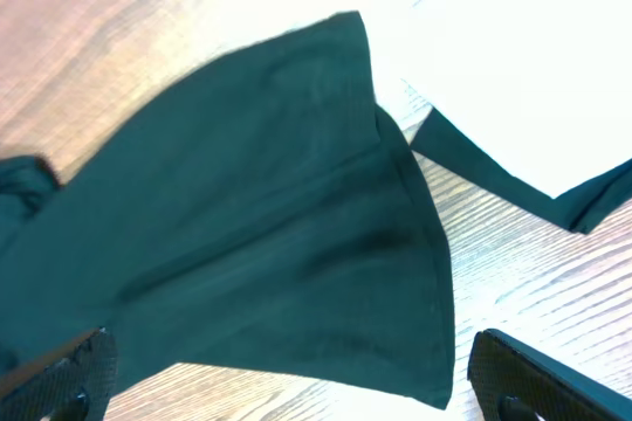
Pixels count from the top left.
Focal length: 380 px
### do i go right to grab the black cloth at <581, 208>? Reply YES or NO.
YES

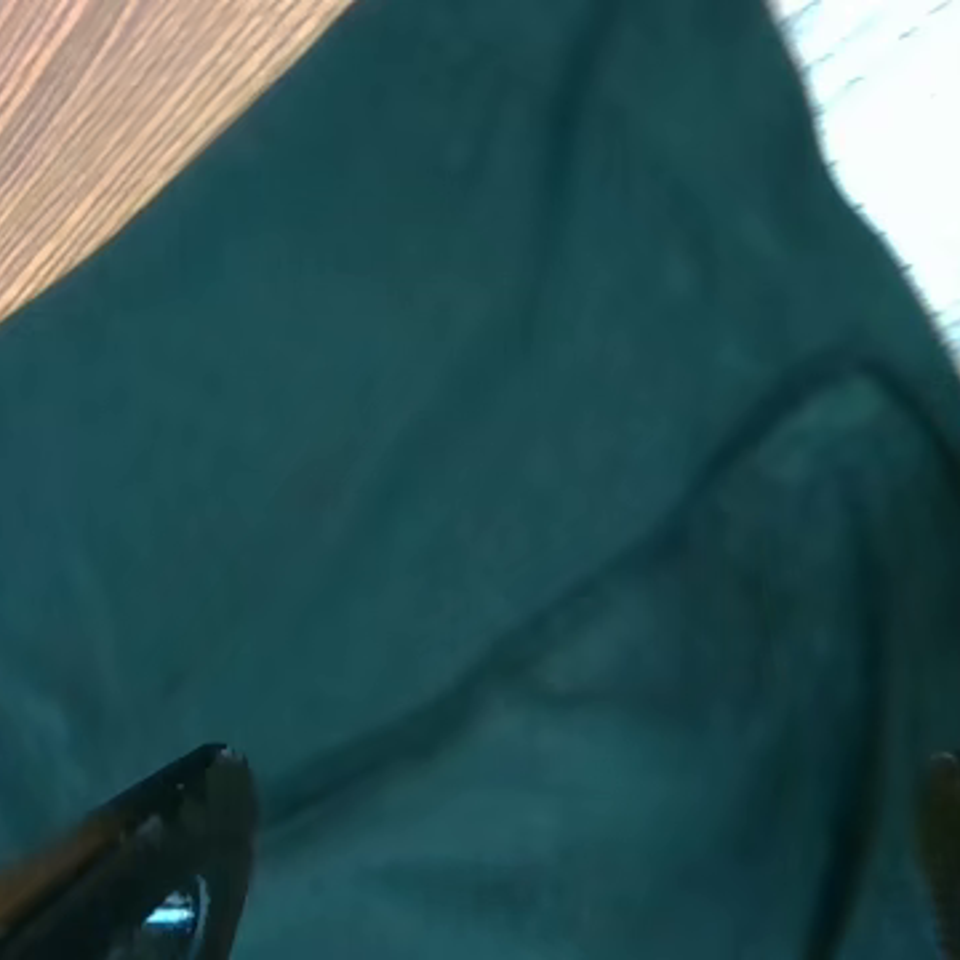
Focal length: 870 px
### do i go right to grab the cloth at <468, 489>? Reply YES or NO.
NO

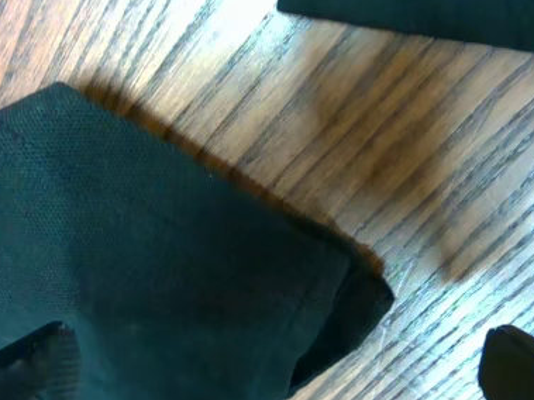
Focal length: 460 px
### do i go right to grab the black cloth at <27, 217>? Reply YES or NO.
NO

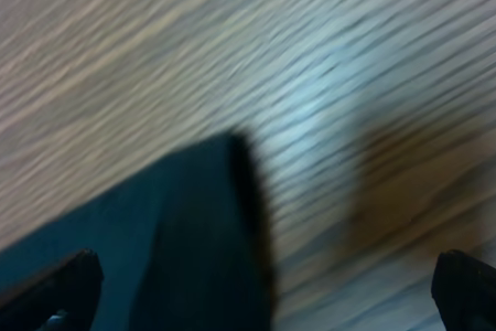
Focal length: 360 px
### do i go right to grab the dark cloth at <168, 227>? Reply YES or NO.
NO

